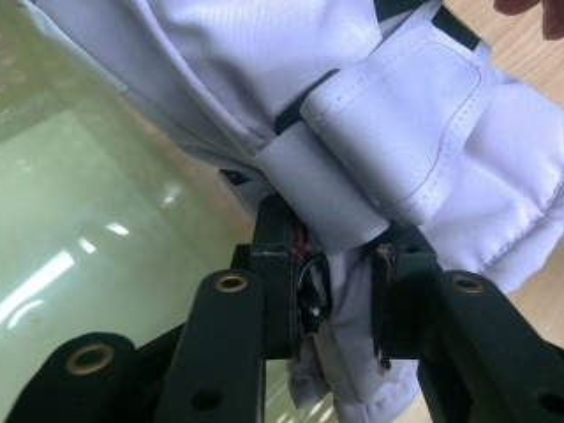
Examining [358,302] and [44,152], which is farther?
[44,152]

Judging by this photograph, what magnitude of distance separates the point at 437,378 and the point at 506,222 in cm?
4.9

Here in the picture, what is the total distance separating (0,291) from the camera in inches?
8.89

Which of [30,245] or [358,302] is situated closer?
[358,302]

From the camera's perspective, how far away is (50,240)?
240 millimetres

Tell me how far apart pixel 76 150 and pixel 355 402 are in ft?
0.810

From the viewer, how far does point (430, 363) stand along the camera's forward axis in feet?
0.243

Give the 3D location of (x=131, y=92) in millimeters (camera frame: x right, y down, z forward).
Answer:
(-35, -28, 91)

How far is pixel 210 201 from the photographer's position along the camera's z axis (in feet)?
0.877

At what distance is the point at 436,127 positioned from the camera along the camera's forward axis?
82 mm

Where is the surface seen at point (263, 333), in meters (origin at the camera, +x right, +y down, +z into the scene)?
(-0.003, 0.020, 0.061)

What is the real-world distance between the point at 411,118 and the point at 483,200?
36 mm

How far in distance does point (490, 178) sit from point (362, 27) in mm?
53

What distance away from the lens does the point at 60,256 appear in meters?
0.238

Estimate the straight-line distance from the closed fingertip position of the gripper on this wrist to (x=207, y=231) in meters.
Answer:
0.159

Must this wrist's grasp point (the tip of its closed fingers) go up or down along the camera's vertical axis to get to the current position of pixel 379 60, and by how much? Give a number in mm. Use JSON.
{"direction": "up", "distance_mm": 41}

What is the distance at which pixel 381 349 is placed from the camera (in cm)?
8.2

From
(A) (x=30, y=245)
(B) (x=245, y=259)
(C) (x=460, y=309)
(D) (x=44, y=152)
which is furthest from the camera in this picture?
(D) (x=44, y=152)

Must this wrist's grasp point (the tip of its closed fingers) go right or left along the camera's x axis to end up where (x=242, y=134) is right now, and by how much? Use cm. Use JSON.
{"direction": "left", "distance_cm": 2.1}

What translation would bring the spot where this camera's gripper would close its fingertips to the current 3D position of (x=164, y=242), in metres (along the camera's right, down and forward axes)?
(-0.089, 0.013, 0.139)

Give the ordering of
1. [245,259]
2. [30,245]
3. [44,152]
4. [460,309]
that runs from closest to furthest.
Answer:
1. [460,309]
2. [245,259]
3. [30,245]
4. [44,152]

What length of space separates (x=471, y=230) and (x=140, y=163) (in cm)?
22.9

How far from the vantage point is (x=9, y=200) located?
24.3 cm

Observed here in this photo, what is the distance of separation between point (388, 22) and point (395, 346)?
7.8 centimetres

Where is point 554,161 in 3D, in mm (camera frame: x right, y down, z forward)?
(77, -14, 106)

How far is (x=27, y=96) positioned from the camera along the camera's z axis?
262 mm

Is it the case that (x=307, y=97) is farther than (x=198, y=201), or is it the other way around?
(x=198, y=201)
